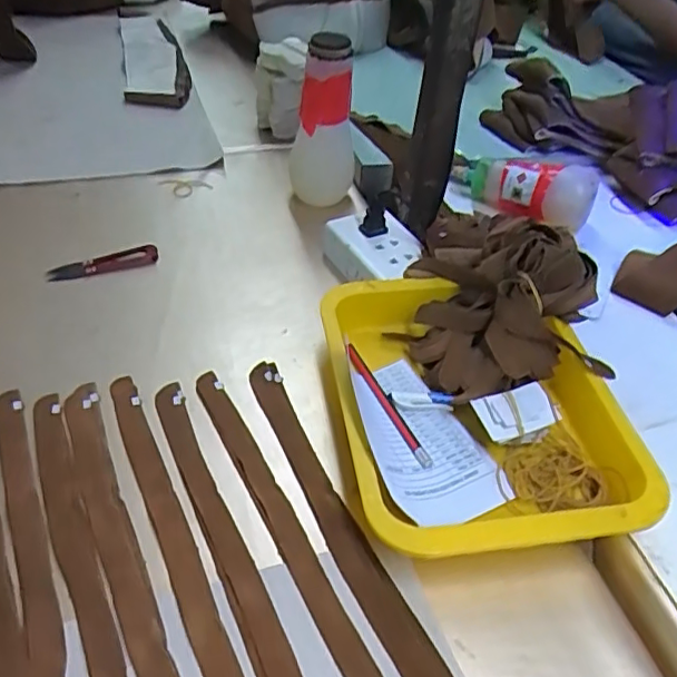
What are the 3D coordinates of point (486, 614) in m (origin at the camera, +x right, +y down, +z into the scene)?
(0.090, 0.168, 0.385)

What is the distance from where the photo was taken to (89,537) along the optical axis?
0.393m

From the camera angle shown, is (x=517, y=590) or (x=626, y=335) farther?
(x=626, y=335)

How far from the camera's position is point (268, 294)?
58.6 cm

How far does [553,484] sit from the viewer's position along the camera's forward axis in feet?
1.434

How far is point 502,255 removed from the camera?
0.518 meters

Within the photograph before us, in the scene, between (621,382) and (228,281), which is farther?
(228,281)

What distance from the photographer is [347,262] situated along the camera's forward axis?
60.9 centimetres

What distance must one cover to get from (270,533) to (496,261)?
10.91 inches

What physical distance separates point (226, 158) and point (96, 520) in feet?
1.576

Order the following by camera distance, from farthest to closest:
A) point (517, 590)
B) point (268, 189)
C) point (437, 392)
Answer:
1. point (268, 189)
2. point (437, 392)
3. point (517, 590)

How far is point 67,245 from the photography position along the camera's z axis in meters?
0.675

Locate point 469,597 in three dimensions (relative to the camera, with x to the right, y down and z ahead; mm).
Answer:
(81, 161, 392)

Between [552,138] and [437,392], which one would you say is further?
[552,138]

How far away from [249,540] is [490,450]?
0.188 m

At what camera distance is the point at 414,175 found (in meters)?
0.601

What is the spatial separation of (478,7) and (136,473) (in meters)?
0.440

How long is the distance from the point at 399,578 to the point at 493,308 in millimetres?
218

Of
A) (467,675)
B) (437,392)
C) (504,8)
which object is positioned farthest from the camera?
(504,8)

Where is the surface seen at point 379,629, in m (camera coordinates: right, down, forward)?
(0.024, 0.171, 0.370)

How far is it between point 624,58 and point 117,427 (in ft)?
3.384

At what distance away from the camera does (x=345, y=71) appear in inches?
25.00

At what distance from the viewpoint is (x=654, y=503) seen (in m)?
0.397
